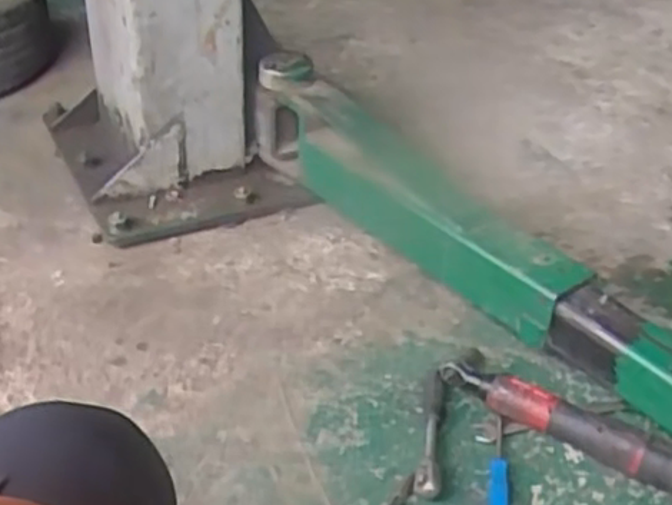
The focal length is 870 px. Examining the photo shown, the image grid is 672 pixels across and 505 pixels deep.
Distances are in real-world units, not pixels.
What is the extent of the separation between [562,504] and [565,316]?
226 millimetres

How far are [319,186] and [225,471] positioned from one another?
510mm

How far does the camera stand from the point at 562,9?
213.2 centimetres

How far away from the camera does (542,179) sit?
149.9 centimetres

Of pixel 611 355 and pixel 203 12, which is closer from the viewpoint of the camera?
pixel 611 355

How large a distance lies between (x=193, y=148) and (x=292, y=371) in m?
0.404

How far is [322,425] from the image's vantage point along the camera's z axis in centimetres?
102.6

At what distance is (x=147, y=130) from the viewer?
127.5 centimetres

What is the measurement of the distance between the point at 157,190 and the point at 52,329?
0.895 ft

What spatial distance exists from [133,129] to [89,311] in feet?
0.921

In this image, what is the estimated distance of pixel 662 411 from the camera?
97.5 cm

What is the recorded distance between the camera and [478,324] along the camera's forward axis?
46.43 inches

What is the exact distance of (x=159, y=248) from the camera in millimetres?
1312

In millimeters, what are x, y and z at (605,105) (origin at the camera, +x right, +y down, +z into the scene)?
(556, -303, 1793)

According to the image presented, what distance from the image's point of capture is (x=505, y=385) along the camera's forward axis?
1019mm

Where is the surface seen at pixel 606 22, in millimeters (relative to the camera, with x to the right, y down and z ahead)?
(649, -551, 2082)

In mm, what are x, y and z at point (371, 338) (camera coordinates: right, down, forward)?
(46, 113, 1148)

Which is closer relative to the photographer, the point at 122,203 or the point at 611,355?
the point at 611,355

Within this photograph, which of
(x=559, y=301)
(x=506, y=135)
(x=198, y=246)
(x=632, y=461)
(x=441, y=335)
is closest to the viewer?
(x=632, y=461)

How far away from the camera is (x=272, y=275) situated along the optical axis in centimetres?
125.0

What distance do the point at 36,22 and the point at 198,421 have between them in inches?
34.88

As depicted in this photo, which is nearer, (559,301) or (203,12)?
(559,301)

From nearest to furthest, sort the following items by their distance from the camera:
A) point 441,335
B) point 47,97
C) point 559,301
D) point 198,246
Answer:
1. point 559,301
2. point 441,335
3. point 198,246
4. point 47,97
